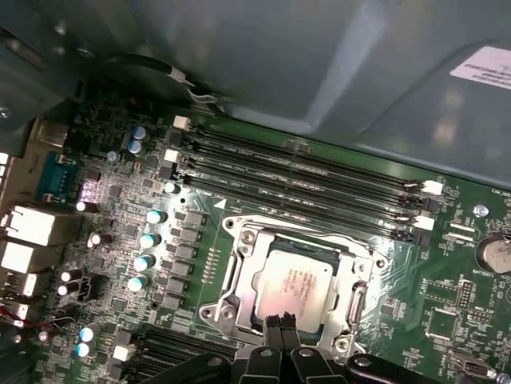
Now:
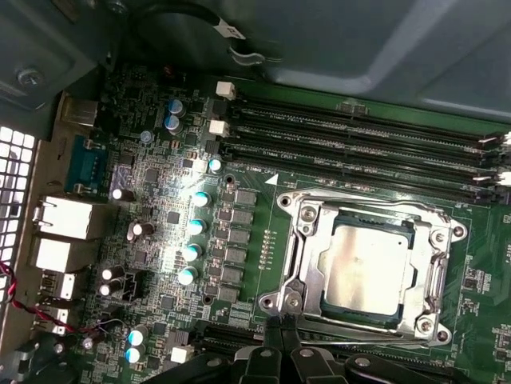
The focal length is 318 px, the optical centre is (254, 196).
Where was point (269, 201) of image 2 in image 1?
[216, 222]
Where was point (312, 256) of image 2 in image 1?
[248, 275]
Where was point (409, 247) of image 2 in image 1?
[334, 274]
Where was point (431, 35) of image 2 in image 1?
[342, 103]
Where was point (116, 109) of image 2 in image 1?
[88, 129]
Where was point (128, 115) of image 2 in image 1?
[98, 135]
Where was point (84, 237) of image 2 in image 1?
[45, 243]
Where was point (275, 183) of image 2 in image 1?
[222, 207]
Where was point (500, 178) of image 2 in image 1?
[415, 221]
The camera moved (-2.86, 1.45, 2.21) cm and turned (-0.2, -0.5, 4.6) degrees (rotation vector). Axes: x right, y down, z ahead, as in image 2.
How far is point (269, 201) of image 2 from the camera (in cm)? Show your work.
Match in image 1: (216, 222)
Lens distortion: small
With the camera's turn undone = (216, 222) rotated by (0.2, 0.5, -4.6) degrees = (221, 224)
Shift in x = 221 - 269 = -48 px
Pixels from centre = 221 - 254 = -33 px
Depth = (focal length × move right - pixels from centre × move ahead) / shift = (318 × (-2.86) - (-33) × 2.21) / (-48) = (-909.48 - (-72.93)) / (-48) = -836.55 / (-48) = 17.4 cm
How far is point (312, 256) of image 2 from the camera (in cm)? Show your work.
Match in image 1: (248, 275)
Lens distortion: small
With the camera's turn undone = (248, 275) rotated by (0.2, 0.5, -4.6) degrees = (257, 274)
Shift in x = 257 - 312 = -55 px
Pixels from centre = 257 - 254 = 3 px
Depth = (focal length × move right - pixels from centre × move ahead) / shift = (318 × (-2.86) - 3 × 2.21) / (-55) = (-909.48 - 6.63) / (-55) = -916.11 / (-55) = 16.7 cm
